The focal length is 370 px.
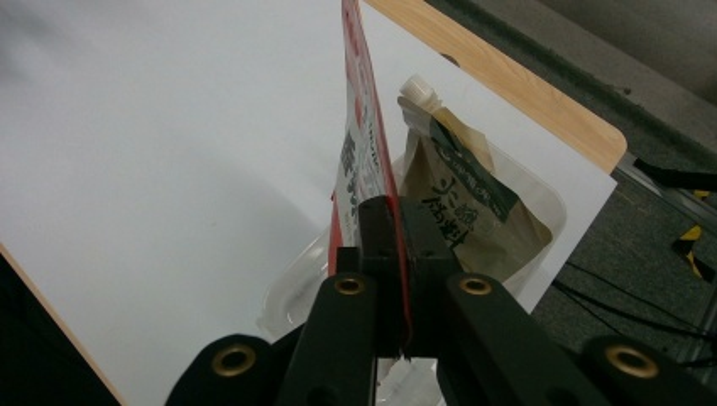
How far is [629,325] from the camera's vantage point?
1.001 metres

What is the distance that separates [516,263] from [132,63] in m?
0.470

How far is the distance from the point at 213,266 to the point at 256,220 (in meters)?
0.058

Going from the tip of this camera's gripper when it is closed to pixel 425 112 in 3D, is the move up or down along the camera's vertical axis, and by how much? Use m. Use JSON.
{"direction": "up", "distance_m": 0.062}

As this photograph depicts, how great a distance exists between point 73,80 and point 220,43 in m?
0.171

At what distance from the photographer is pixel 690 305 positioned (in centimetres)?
103.3

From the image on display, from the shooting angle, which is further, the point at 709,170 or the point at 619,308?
the point at 709,170

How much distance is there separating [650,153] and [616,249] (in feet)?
1.273

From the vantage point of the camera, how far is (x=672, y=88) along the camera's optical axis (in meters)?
1.333

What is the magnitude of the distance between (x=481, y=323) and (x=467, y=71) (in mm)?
494

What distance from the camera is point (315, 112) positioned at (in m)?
0.425

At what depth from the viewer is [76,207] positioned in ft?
1.178

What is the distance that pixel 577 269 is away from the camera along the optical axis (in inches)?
41.41

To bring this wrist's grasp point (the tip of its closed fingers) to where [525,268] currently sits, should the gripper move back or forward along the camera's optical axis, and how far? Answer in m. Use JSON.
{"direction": "forward", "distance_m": 0.137}

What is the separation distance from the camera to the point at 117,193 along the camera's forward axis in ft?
1.205

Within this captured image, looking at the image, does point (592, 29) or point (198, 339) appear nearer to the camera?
point (198, 339)

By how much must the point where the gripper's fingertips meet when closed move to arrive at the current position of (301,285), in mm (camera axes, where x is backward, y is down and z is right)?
(-226, 69, -60)

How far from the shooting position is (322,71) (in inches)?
17.71

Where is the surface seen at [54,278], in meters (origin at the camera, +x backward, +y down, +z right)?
(-0.330, 0.069, -0.275)

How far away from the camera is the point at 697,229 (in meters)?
1.119

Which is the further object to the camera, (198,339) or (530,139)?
(530,139)

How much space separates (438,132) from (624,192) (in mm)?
1230

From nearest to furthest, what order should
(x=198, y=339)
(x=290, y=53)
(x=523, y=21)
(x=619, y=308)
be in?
(x=198, y=339) < (x=290, y=53) < (x=619, y=308) < (x=523, y=21)

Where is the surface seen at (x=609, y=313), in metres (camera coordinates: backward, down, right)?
(-1.009, 0.308, 0.697)

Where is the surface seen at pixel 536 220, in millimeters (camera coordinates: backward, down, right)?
(-196, 10, 96)

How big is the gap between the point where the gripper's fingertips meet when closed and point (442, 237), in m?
0.027

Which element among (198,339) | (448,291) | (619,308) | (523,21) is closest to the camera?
(448,291)
